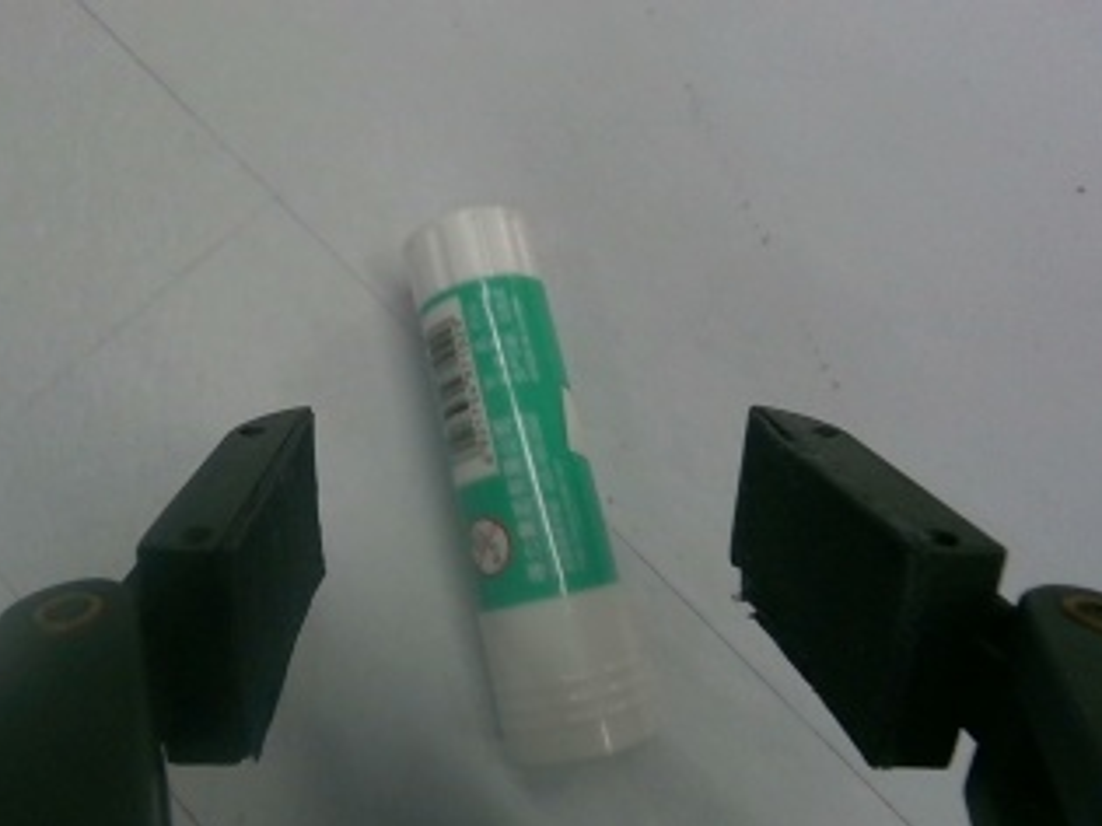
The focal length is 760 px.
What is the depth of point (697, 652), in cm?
14.8
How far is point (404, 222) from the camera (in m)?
0.166
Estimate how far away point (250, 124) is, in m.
0.171
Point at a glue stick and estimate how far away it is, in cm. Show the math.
Position in the image: (526, 488)
Edge pixels: (460, 213), (586, 758)
Size in the image = √((586 - 460)² + (758 - 213)²) = 559 px
Real size ≈ 9.6 cm
Depth = focal length · real size / size in the image = 760 · 9.6 / 559 = 13.1 cm
